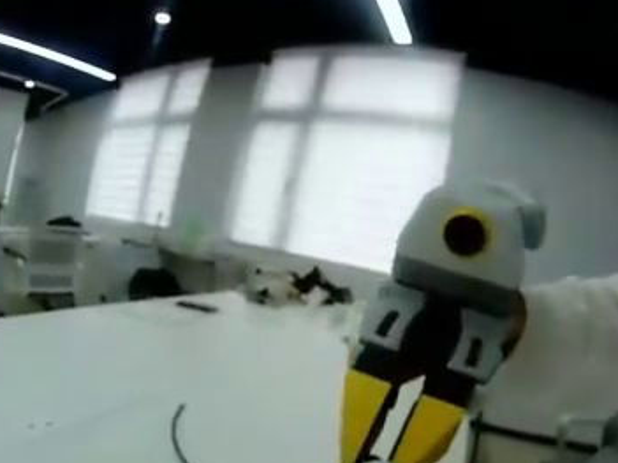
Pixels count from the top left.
- true distance pixel (296, 222) to pixel (367, 220): 0.54 m
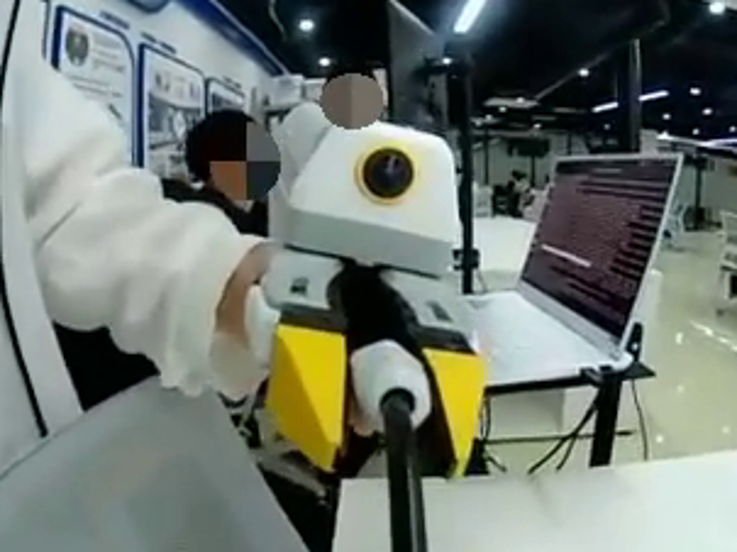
- true distance pixel (186, 531) to pixel (389, 382): 0.27 m
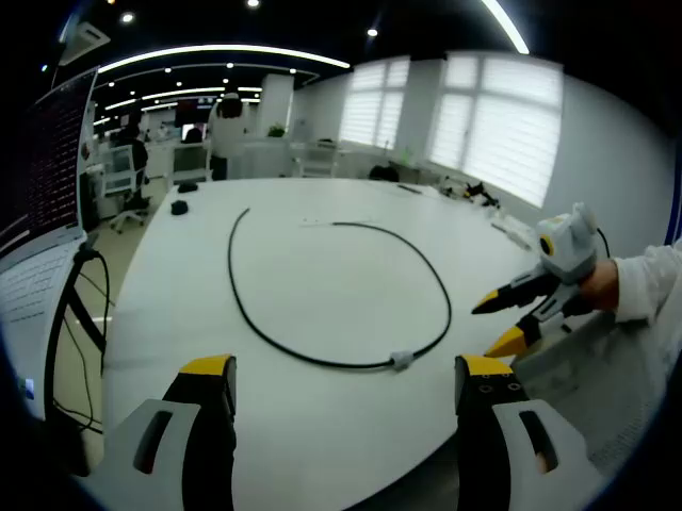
- true distance pixel (288, 223) to pixel (412, 72): 3.37 m
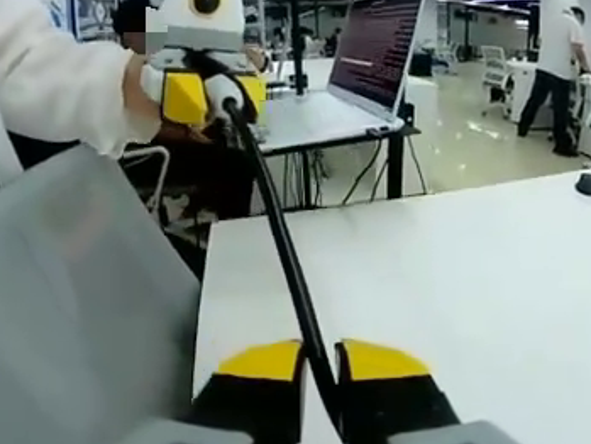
- true distance pixel (497, 100) to pixel (581, 270): 4.61 m
